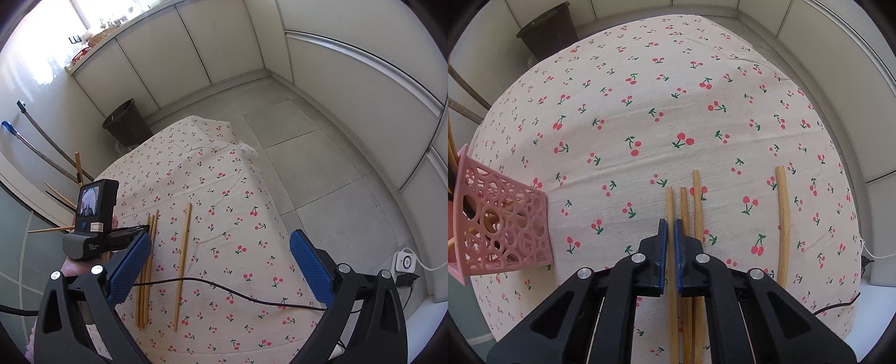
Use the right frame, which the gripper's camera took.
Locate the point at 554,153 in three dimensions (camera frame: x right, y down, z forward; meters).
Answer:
(-0.115, -0.028, 0.139)

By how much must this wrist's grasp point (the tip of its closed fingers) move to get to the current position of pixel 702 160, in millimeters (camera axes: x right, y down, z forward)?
(25, -53, 7)

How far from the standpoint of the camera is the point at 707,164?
0.136m

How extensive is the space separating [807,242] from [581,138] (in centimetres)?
23.2

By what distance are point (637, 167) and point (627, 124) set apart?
0.041 metres

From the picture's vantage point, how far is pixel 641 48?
16.8 centimetres

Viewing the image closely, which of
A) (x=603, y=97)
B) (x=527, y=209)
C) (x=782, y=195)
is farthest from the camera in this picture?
(x=603, y=97)

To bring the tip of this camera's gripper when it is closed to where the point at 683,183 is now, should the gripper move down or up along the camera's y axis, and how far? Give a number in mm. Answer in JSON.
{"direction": "up", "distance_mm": 34}

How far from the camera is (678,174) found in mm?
135

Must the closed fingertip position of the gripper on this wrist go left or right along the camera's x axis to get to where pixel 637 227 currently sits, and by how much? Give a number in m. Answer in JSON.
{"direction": "left", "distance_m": 0.026}

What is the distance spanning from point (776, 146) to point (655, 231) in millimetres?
134

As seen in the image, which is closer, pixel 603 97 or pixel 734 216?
pixel 734 216

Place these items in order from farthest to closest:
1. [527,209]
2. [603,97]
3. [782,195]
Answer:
[603,97] → [782,195] → [527,209]

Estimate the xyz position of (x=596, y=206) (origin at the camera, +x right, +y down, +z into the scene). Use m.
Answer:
(-0.061, 0.019, 0.130)

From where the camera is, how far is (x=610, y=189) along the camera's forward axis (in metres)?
0.133

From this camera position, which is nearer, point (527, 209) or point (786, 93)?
point (527, 209)

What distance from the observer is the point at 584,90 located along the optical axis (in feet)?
0.497

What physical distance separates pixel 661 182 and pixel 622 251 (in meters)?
0.062

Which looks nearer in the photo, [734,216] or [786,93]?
[734,216]

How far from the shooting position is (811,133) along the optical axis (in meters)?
0.147

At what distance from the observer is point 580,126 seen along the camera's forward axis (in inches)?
5.55

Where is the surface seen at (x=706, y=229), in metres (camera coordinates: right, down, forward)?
(0.025, 0.035, 0.124)

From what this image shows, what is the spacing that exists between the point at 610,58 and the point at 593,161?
0.141m

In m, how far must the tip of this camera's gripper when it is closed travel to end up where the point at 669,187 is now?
0.031

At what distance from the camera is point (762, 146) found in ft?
0.462

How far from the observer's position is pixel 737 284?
0.062 meters

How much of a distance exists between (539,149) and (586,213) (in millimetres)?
91
